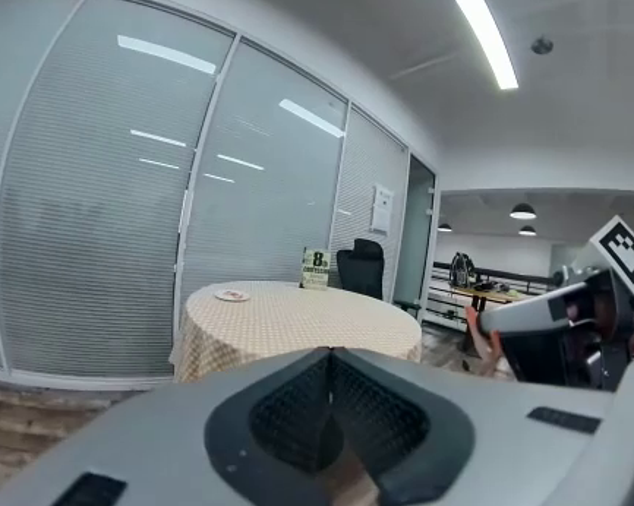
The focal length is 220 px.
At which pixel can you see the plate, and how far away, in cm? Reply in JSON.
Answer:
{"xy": [232, 296], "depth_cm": 92.4}

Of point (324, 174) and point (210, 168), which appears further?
point (324, 174)

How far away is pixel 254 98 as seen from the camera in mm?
1262

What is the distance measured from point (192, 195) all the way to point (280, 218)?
1.970 ft

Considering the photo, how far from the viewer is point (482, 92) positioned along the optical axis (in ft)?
7.58

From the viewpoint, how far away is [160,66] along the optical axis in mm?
865

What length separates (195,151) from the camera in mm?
1111

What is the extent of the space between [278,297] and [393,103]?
249.6cm

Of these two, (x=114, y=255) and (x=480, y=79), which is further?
(x=480, y=79)

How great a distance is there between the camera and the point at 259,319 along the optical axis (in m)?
0.73

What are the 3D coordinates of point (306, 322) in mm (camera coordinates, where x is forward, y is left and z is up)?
(775, 37, -249)

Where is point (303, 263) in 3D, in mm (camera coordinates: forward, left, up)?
(1327, 79, -67)

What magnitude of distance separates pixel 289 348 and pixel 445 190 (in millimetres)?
3426

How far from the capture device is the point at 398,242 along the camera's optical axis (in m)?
2.52

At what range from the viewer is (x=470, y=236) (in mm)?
5184

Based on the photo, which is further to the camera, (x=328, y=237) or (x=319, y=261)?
(x=328, y=237)

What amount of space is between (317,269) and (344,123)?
53.24 inches

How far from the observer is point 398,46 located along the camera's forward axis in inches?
79.65
